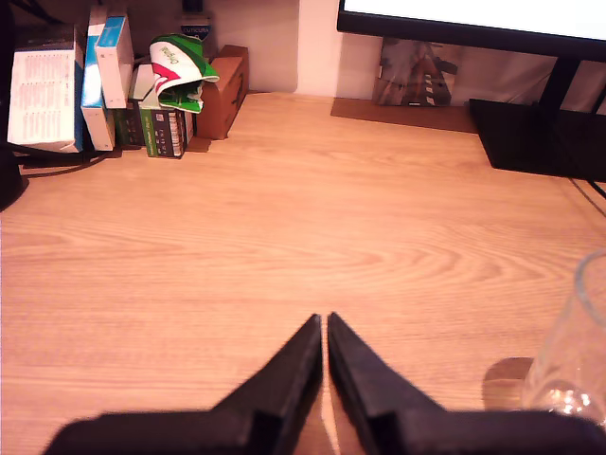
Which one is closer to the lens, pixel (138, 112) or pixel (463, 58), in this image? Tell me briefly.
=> I'd say pixel (138, 112).
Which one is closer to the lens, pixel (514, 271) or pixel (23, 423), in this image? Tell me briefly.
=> I'd say pixel (23, 423).
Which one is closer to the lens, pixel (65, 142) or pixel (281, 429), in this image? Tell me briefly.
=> I'd say pixel (281, 429).
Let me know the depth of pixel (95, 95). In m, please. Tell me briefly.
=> I'd estimate 0.372 m.
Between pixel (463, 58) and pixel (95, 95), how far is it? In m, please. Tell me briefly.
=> Estimated: 0.434 m.
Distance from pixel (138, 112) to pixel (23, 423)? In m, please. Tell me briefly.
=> About 0.280 m, straight-line.
